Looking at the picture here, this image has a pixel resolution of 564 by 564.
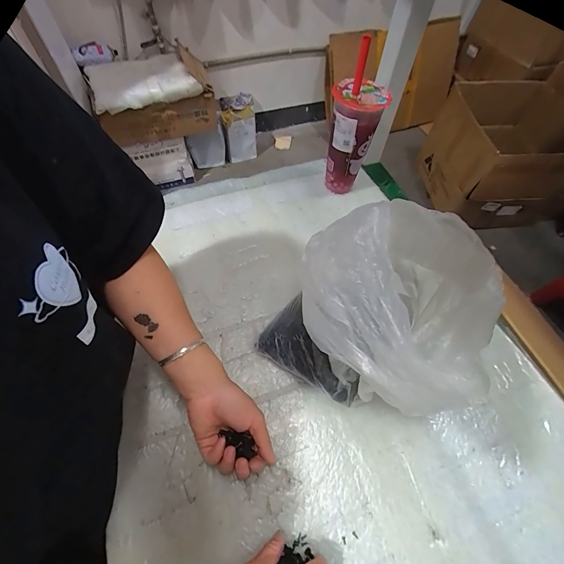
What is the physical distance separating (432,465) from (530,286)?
1.587 m

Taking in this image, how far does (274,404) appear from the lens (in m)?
0.409

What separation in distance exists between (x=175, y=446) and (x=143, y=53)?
5.481ft

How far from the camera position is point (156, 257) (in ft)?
1.196

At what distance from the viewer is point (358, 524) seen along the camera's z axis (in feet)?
1.144

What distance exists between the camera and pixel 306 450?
0.385 meters

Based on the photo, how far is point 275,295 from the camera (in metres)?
0.492

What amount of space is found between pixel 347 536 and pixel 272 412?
153 mm

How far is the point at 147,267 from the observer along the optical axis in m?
0.350

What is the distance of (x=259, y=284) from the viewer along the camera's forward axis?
1.653 feet

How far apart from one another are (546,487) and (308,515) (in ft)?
0.948

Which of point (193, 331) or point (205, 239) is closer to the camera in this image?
point (193, 331)

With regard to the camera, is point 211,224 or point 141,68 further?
point 141,68

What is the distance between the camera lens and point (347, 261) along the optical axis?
10.45 inches

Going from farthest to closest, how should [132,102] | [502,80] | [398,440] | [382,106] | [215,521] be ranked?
1. [502,80]
2. [132,102]
3. [382,106]
4. [398,440]
5. [215,521]

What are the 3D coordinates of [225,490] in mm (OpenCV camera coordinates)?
(-66, 245, 364)

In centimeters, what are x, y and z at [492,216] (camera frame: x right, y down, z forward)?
(107.1, -33.1, 157.8)

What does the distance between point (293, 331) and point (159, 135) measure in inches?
53.79

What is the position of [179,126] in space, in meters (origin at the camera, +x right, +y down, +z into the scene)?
(-0.462, -0.703, 1.400)

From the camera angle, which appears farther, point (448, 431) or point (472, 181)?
point (472, 181)

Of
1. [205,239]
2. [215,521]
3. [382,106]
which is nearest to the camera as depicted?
[215,521]

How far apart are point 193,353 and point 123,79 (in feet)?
4.757

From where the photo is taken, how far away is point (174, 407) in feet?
1.336
